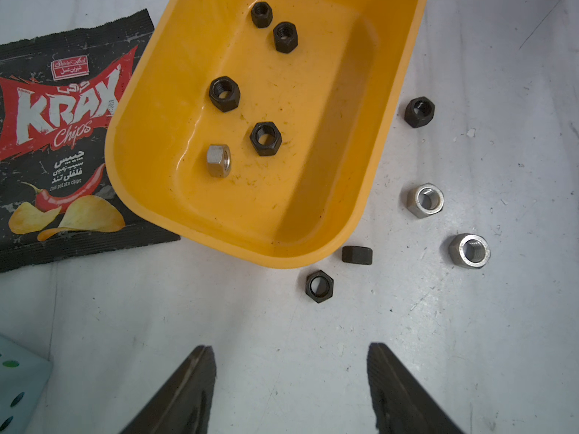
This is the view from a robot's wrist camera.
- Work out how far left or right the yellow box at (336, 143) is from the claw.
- 4.7 centimeters right
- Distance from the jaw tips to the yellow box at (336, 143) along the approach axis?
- approx. 15.0 centimeters
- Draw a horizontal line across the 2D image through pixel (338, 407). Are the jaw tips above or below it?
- above
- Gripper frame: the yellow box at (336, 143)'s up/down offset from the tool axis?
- 4.1 centimeters up
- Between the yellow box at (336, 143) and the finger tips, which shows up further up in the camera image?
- the yellow box at (336, 143)
